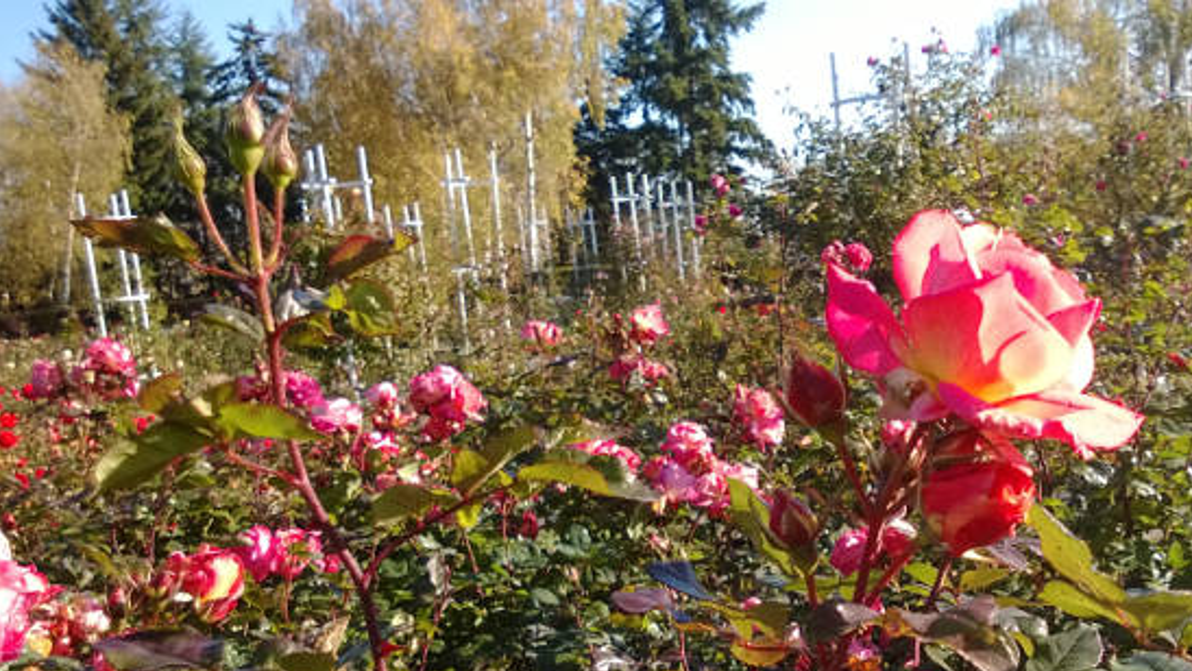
What distance is the rose bud near (x=975, y=491) from the camera at?
Answer:
Depth: 40.7cm.
How far is the spent rose bloom near (x=979, y=336) from me, looking through this camera?
Answer:
Approximately 39.7cm.
From the rose bud near (x=975, y=491), how far is the spent rose bloom near (x=979, y=336)?
Answer:
About 5.0cm apart.
Judging from the image, how far is the spot at (x=901, y=336) from the spot at (x=986, y=373)?
Answer:
Roughly 3.5cm.
Please report the distance between the lens and the spot at (x=901, y=336).
Answer:
42.1cm or so.
Depth estimate for the spot at (x=986, y=373), please.
Answer:
Its depth is about 40.1cm.
